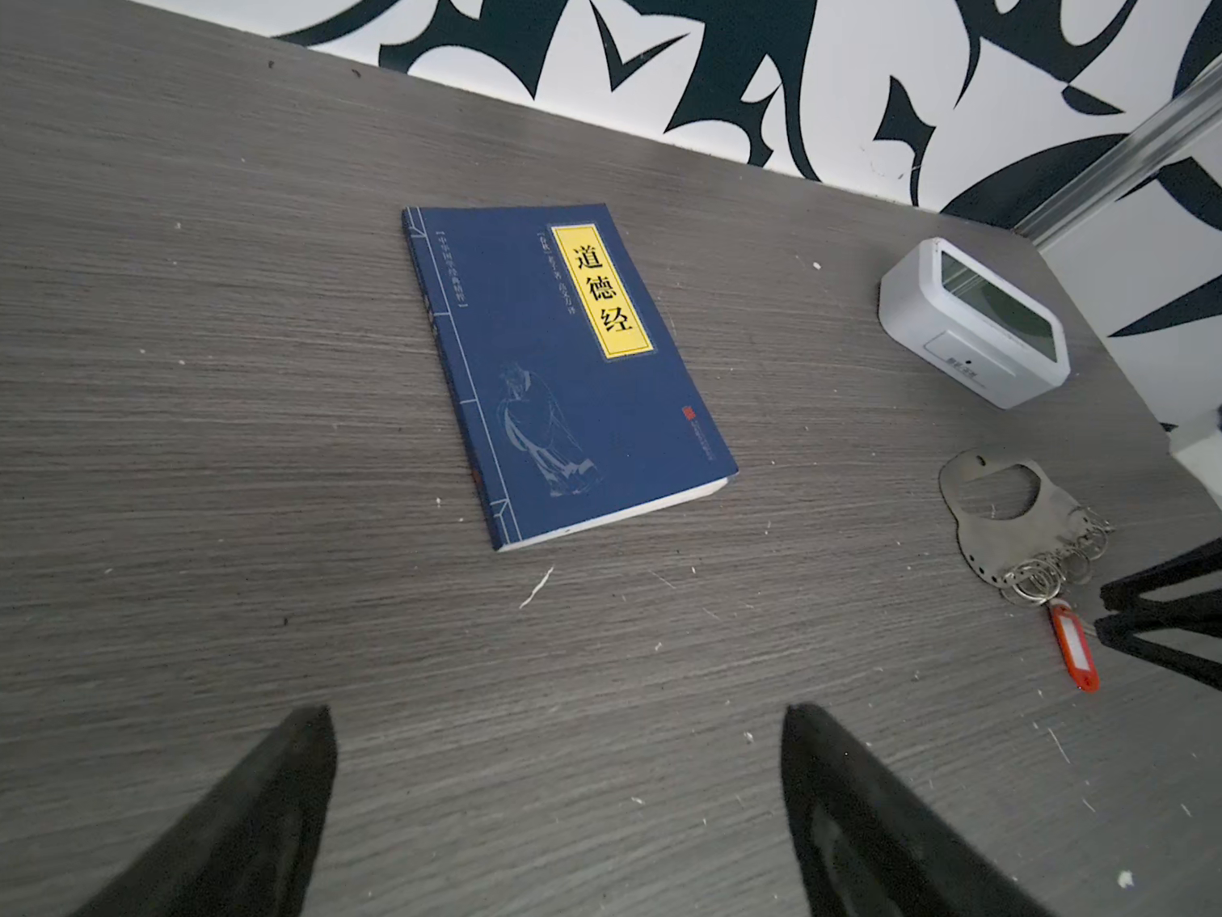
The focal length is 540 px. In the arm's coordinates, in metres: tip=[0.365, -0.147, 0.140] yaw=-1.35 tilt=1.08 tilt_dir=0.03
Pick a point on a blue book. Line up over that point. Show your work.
Blue book: at (583, 416)
Where the gripper would land: (427, 777)
Gap right in the picture: about 0.058 m
Gap up in the picture: about 0.147 m
Picture right, in the arm's axes = (cos(yaw), sin(yaw)) = (cos(-1.35), sin(-1.35)) = (0.219, -0.976)
Picture up, in the arm's axes = (-sin(yaw), cos(yaw)) = (0.976, 0.219)
Move = gap right * picture right + gap up * picture up = 0.058 * (0.219, -0.976) + 0.147 * (0.976, 0.219) = (0.156, -0.024) m
New position = tip + move = (0.365, -0.147) + (0.156, -0.024) = (0.521, -0.171) m
Length of the move = sqrt(0.156^2 + (-0.024)^2) = 0.158 m
Already lined up (within 0.02 m)? 0.158 >= 0.02, so no
